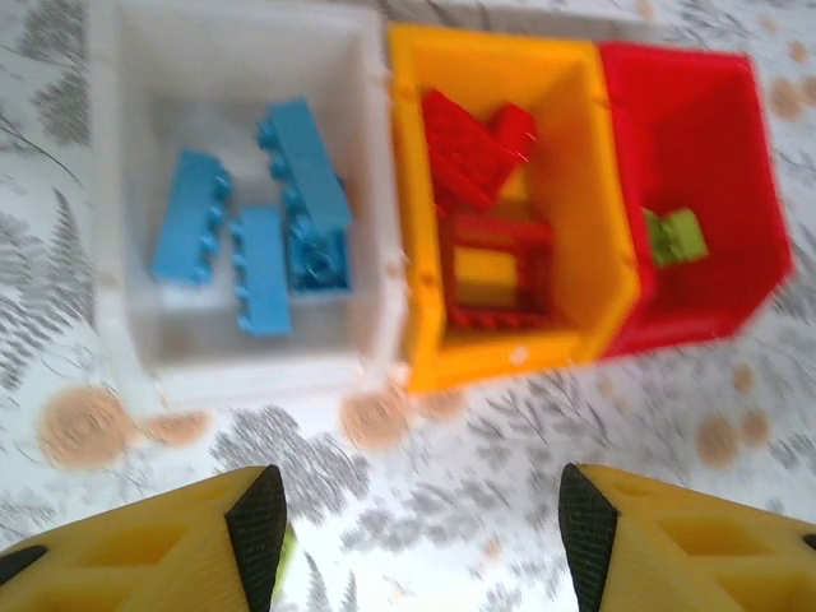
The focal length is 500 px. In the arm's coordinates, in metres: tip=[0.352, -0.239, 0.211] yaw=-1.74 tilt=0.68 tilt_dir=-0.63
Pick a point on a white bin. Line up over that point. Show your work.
White bin: at (242, 370)
Going straight down, the gripper lands at: (301, 419)
Error right in the picture ≈ -0.032 m
Error up in the picture ≈ 0.026 m
Picture right, in the arm's axes = (cos(yaw), sin(yaw)) = (cos(-1.74), sin(-1.74)) = (-0.168, -0.986)
Picture up, in the arm's axes = (-sin(yaw), cos(yaw)) = (0.986, -0.168)
Move = error right * picture right + error up * picture up = -0.032 * (-0.168, -0.986) + 0.026 * (0.986, -0.168) = (0.031, 0.027) m
Goal = tip + move = (0.352, -0.239) + (0.031, 0.027) = (0.383, -0.212) m
Length of the move = sqrt(0.031^2 + 0.027^2) = 0.041 m
Already lined up (within 0.02 m)? 0.041 >= 0.02, so no
